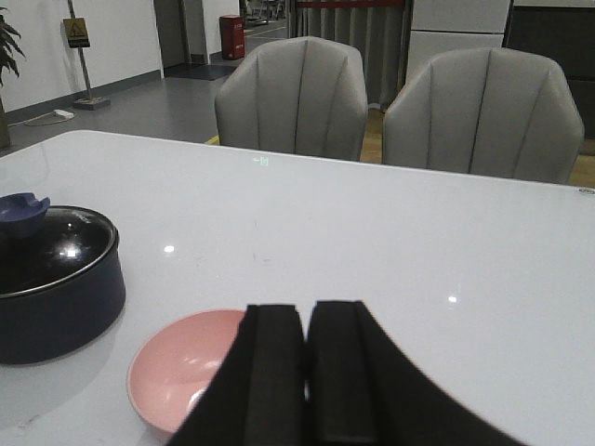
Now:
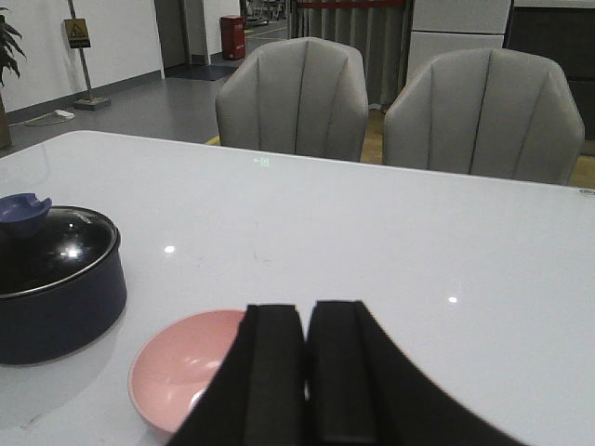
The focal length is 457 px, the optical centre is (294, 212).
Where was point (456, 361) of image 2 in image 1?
[456, 361]
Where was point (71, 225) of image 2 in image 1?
[69, 224]
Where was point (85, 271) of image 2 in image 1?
[83, 271]
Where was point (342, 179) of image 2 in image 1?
[342, 179]
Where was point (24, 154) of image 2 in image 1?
[23, 154]
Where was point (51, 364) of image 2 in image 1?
[50, 364]
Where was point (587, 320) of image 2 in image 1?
[586, 319]
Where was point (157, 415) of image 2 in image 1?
[156, 415]
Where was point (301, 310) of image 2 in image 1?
[301, 310]
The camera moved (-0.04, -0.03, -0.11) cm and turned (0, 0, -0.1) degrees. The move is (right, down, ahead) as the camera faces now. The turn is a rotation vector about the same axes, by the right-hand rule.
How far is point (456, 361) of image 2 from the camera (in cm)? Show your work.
Match in image 1: (456, 361)
Lens distortion: small
With the camera's turn undone = (456, 361) rotated by (0, 0, 0.1) degrees = (456, 361)
Disparity in x = 456 − 456 = 0 px, too small to triangulate
Depth ≈ 45.9 cm
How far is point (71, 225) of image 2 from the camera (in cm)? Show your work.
Match in image 1: (69, 224)
Lens distortion: small
With the camera's turn undone = (69, 224) rotated by (0, 0, 0.1) degrees = (69, 224)
Disparity in x = 69 − 71 = -2 px, too small to triangulate
Depth ≈ 50.6 cm
